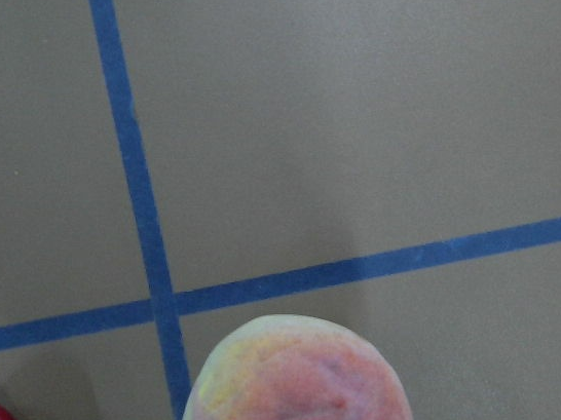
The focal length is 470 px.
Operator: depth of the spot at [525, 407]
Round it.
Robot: 21 cm
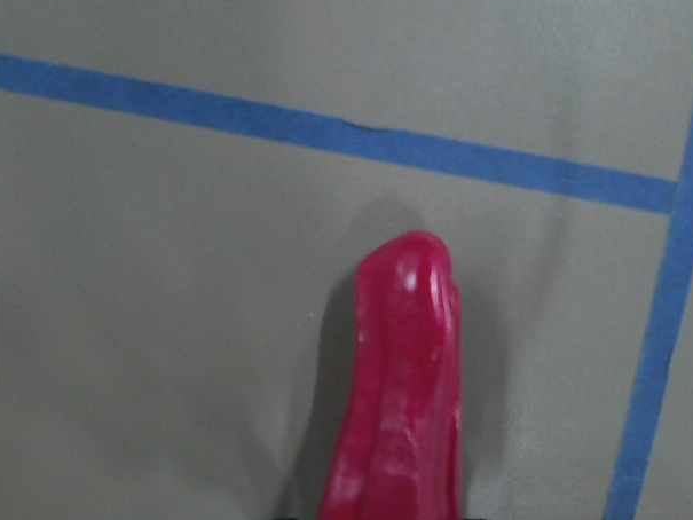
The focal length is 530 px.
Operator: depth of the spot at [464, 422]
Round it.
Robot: 16 cm
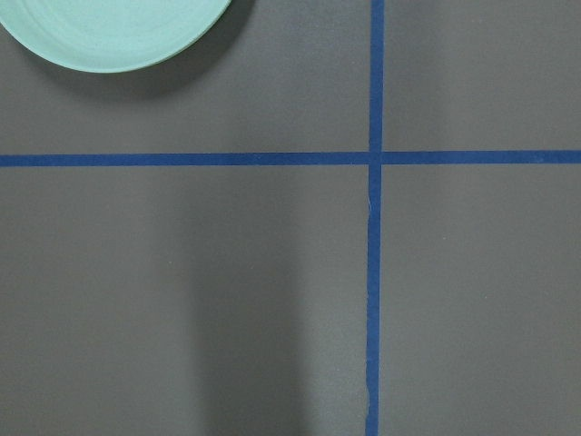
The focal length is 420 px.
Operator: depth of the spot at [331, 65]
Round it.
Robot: 33 cm
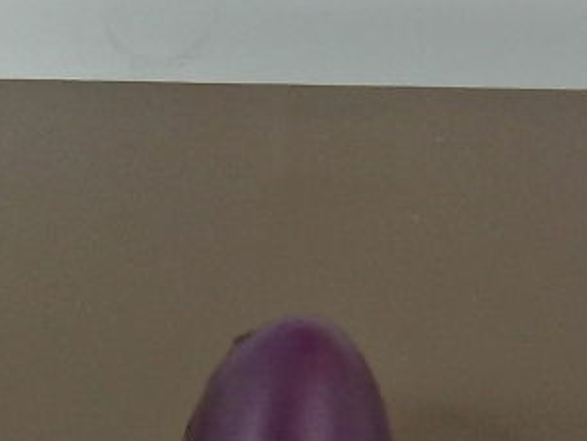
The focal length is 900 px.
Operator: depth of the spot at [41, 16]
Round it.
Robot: 45 cm
